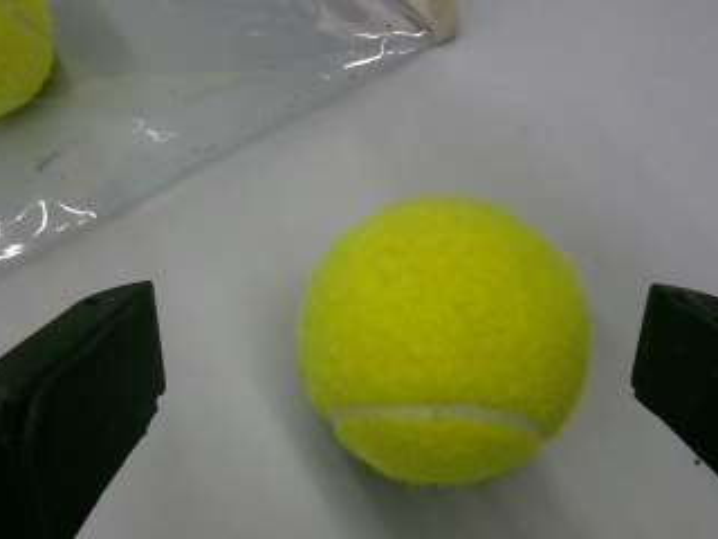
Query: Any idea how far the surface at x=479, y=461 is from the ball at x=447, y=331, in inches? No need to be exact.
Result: 1 inch
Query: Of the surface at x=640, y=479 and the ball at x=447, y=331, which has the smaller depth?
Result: The ball at x=447, y=331
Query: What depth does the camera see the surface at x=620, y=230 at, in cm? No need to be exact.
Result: 16 centimetres
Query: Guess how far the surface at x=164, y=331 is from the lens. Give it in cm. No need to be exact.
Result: 16 centimetres
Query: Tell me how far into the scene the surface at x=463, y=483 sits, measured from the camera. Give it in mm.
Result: 137 millimetres
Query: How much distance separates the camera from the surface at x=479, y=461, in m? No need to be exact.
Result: 0.10 metres
